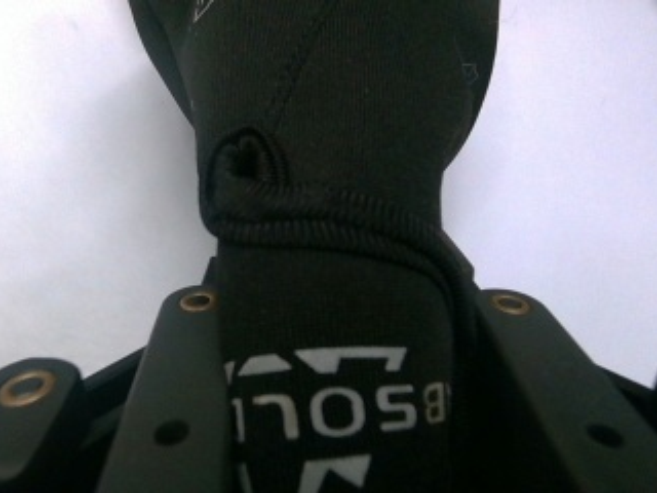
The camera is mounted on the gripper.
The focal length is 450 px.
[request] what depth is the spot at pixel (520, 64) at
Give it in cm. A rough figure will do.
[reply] Somewhere near 19 cm.
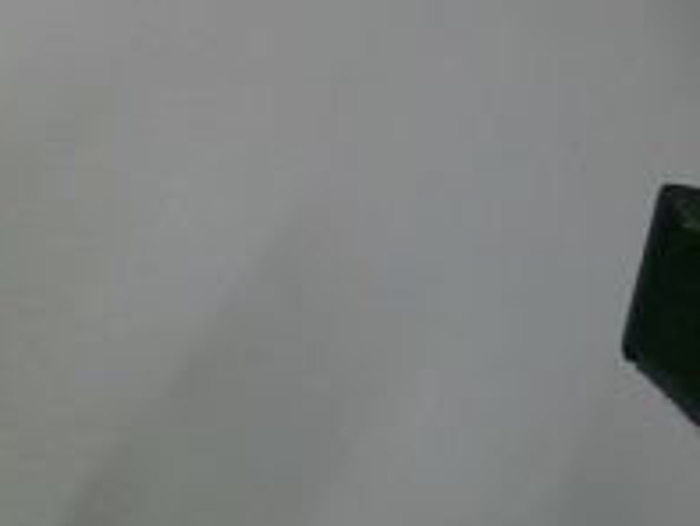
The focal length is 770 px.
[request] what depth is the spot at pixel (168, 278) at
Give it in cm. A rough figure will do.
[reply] Somewhere near 18 cm.
